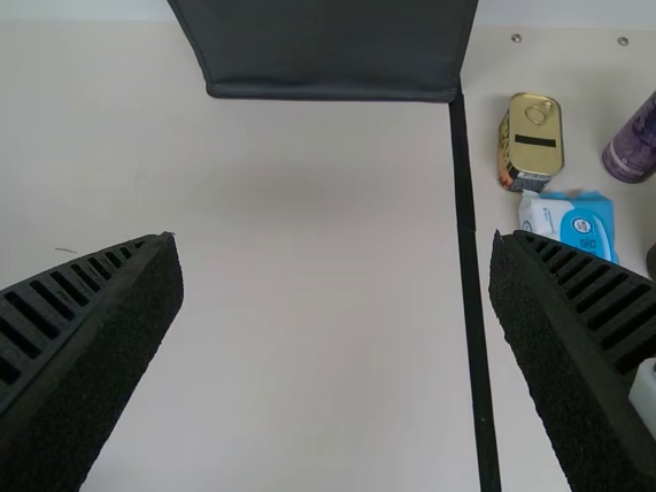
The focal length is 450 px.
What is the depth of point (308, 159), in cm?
50.8
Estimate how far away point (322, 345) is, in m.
0.423
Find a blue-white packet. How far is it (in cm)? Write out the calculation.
Location: (578, 221)
Opposite edges: (522, 197), (614, 230)
Size in pixels = sqrt((614 - 522)^2 + (230 - 197)^2) = 98 px
Physical size ≈ 9.0 cm
Depth = focal length * physical size / size in pixels = 450 * 9.0 / 98 = 41.3 cm
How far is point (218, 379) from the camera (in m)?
0.407
